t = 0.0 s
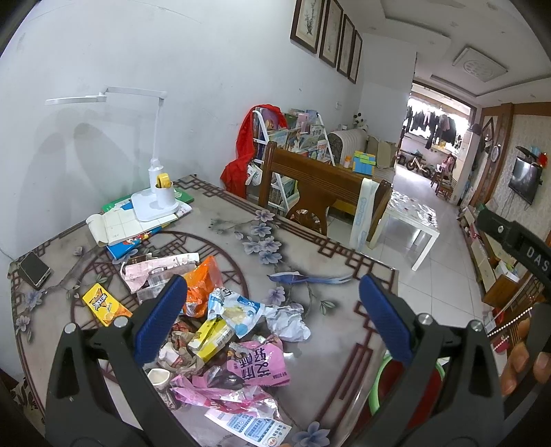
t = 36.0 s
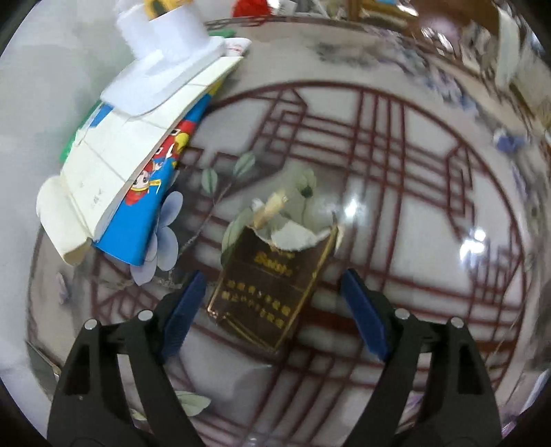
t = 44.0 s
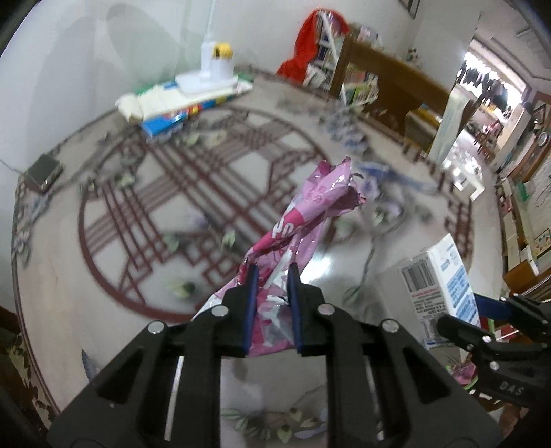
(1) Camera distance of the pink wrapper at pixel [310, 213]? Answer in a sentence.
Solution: The camera sees the pink wrapper at pixel [310, 213] at a depth of 123 mm.
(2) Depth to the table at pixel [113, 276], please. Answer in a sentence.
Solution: The table at pixel [113, 276] sits 193 mm from the camera.
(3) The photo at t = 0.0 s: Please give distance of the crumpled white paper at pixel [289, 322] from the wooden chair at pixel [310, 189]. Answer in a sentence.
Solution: The distance of the crumpled white paper at pixel [289, 322] from the wooden chair at pixel [310, 189] is about 438 mm.
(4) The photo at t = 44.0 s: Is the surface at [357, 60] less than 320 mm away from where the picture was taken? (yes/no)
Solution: No
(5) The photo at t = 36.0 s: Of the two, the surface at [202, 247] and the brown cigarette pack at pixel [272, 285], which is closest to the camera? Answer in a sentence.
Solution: From the camera's viewpoint, the closer of the surface at [202, 247] and the brown cigarette pack at pixel [272, 285] is the brown cigarette pack at pixel [272, 285].
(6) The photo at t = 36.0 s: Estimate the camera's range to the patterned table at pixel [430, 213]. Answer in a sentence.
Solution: From the lens, the patterned table at pixel [430, 213] is about 126 mm away.
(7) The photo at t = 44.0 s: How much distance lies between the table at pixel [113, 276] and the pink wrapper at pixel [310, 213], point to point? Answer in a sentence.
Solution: The 3D distance between the table at pixel [113, 276] and the pink wrapper at pixel [310, 213] comes to 236 mm.
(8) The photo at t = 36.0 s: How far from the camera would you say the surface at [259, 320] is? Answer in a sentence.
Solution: By my estimate, the surface at [259, 320] is 105 mm from the camera.
